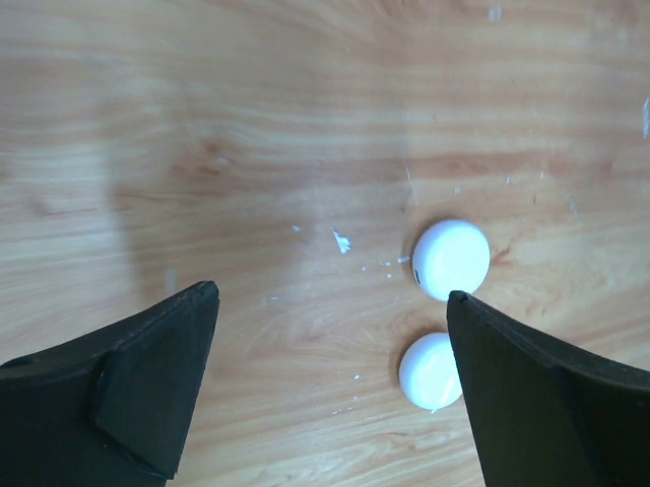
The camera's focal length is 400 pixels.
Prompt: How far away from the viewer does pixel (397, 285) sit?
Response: 24.3 cm

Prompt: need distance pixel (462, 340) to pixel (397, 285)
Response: 11.4 cm

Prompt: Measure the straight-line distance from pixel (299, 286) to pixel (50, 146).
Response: 13.2 cm

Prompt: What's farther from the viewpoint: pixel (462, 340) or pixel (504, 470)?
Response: pixel (462, 340)

